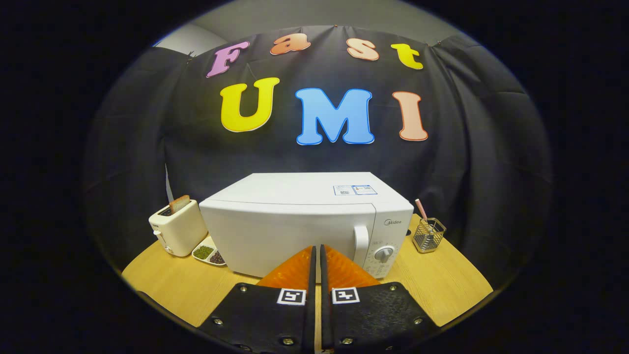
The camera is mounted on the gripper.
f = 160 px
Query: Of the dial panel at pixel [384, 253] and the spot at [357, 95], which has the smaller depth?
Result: the dial panel at pixel [384, 253]
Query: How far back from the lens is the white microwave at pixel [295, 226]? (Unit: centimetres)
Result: 24.4 centimetres
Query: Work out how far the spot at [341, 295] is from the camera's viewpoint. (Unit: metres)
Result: 0.064 metres
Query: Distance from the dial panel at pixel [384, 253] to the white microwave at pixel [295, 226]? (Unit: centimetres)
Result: 17.8 centimetres
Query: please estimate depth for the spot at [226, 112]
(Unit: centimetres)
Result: 63.9 centimetres
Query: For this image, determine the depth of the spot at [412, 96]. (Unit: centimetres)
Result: 58.1 centimetres
